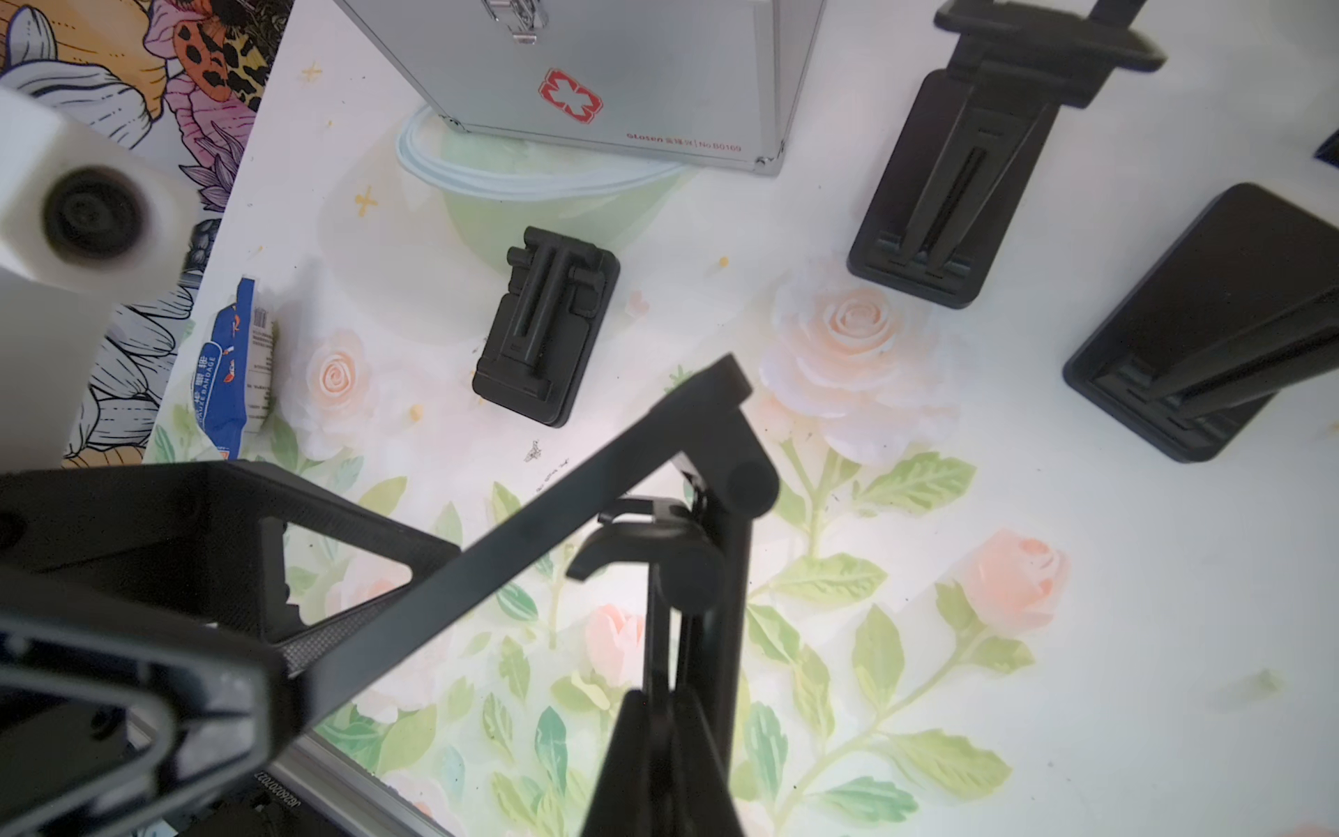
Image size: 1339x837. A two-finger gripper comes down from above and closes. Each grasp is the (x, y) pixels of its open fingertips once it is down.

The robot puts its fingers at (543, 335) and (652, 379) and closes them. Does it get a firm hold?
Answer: No

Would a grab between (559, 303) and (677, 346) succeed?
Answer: No

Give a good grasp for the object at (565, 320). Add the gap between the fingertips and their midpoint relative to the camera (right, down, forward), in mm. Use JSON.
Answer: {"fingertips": [[492, 308], [605, 348]], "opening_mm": 90, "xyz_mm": [-75, -69, 315]}

